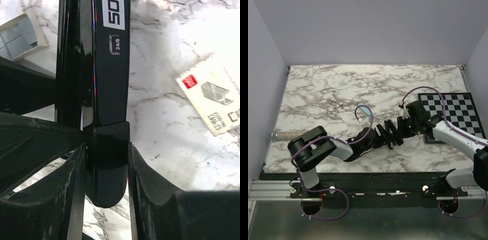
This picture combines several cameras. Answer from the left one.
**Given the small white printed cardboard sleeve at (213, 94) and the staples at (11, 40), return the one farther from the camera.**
The staples is farther.

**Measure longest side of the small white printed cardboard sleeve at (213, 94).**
I'd put the small white printed cardboard sleeve at (213, 94) at 53 mm.

